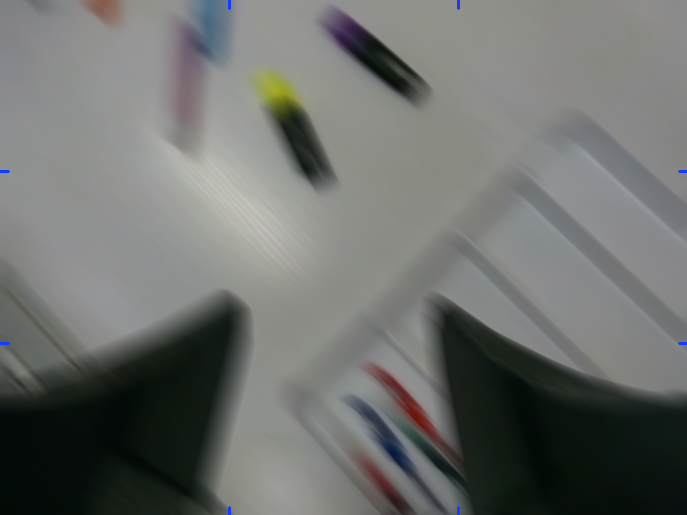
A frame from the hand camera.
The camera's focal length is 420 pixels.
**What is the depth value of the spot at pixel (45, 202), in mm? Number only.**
374

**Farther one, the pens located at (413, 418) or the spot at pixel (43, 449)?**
pens located at (413, 418)

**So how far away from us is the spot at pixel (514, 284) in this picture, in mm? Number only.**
372

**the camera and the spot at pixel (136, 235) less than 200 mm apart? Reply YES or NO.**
NO

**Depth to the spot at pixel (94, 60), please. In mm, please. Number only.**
398

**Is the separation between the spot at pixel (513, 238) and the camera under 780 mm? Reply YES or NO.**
YES

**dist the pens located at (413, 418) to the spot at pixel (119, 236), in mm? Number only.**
299

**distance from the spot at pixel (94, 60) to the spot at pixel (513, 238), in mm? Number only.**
428

